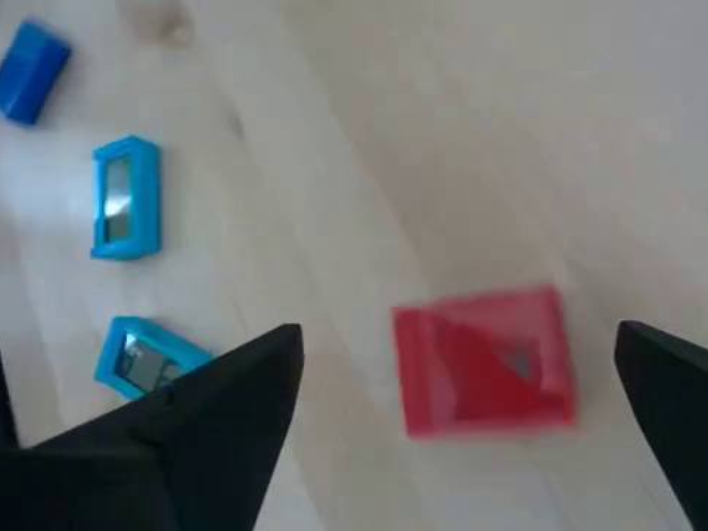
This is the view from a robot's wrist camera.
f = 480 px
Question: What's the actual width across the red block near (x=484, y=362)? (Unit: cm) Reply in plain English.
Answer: It's about 5.6 cm across.

